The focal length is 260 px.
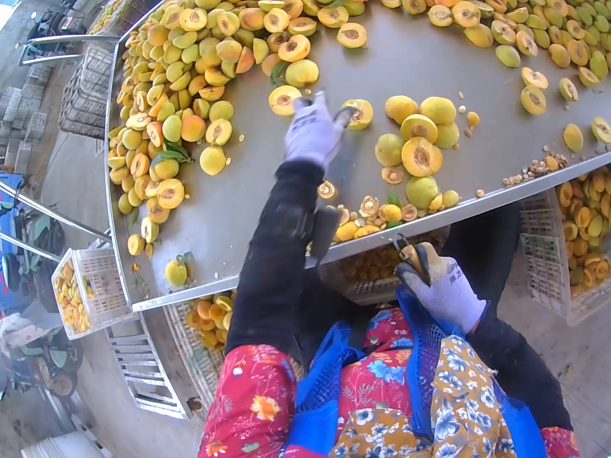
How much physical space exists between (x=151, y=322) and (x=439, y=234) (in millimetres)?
1286

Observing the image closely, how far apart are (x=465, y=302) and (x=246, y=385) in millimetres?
291

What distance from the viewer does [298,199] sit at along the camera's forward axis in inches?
12.95

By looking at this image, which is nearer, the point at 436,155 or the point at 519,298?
the point at 436,155

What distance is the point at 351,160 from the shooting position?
0.472 meters

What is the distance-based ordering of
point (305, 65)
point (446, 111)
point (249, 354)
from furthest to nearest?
point (305, 65)
point (446, 111)
point (249, 354)

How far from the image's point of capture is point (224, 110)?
0.522m

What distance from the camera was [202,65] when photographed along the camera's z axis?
49.7cm

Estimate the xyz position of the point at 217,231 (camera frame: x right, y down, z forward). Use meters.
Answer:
(-0.191, 0.004, 0.548)

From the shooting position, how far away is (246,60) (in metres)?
0.482

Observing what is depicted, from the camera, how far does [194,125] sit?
0.525m

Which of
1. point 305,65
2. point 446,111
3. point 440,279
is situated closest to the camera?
point 440,279

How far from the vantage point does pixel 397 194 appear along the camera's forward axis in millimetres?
434

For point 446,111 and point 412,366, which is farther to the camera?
point 446,111

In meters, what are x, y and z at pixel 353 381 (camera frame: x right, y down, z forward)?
(0.056, 0.180, 0.268)

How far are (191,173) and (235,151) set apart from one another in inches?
5.14

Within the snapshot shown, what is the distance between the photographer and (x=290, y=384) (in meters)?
0.273

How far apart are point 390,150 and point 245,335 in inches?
14.47

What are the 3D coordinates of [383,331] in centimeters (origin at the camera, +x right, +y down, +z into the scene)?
(14.2, 18.5, 43.2)

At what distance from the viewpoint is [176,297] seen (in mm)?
538

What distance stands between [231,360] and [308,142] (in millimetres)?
289

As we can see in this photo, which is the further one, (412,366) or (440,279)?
(440,279)

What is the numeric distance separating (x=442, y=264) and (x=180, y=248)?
0.557 metres
